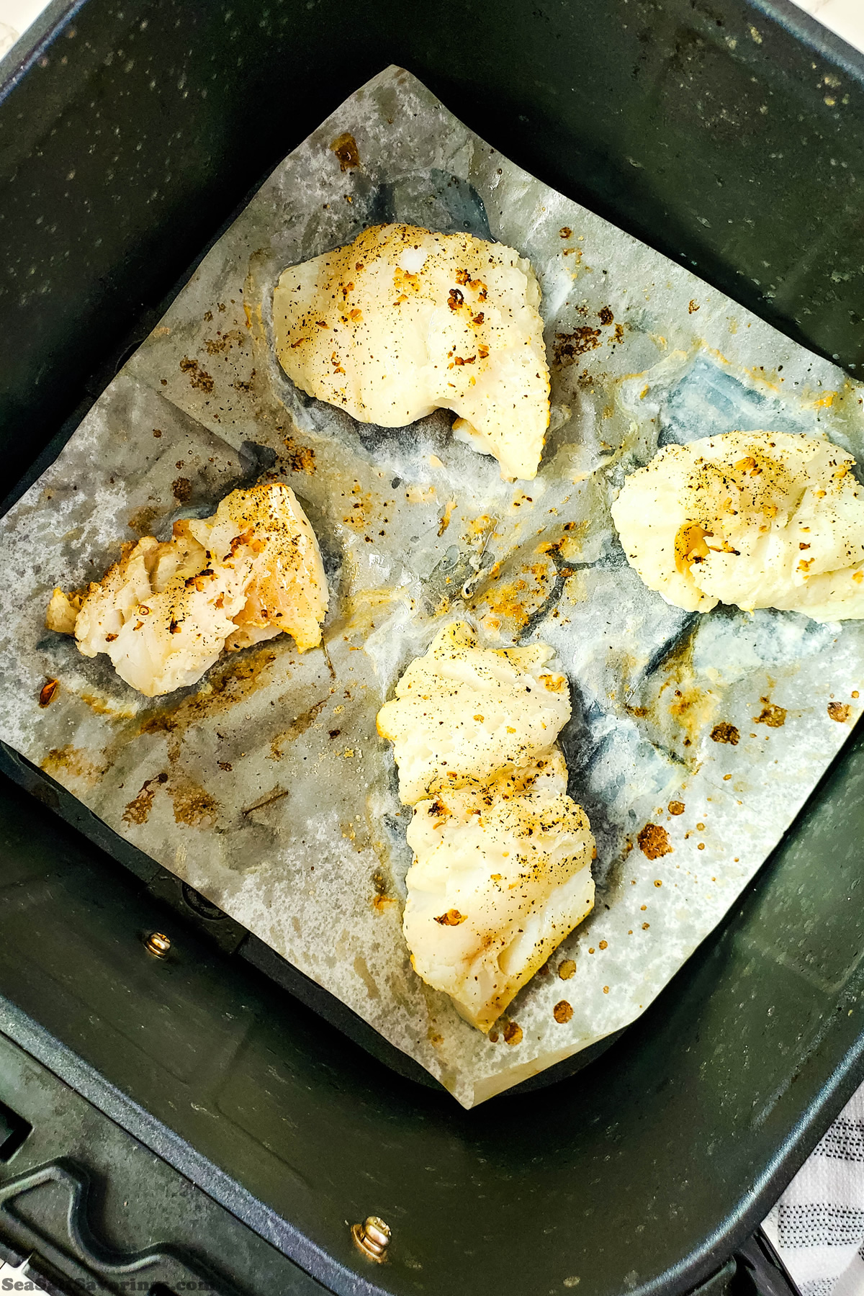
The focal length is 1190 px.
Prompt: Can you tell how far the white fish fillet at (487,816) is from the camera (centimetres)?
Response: Approx. 35.7 centimetres.

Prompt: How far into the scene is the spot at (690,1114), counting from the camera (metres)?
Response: Approx. 0.326 metres.

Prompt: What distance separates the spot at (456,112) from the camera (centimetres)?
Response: Approx. 38.0 centimetres.

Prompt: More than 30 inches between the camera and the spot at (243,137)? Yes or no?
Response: No.

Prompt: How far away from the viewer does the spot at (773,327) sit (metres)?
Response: Approx. 0.370 metres.

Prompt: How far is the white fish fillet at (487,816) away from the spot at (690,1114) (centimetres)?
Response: Approx. 9.9 centimetres.

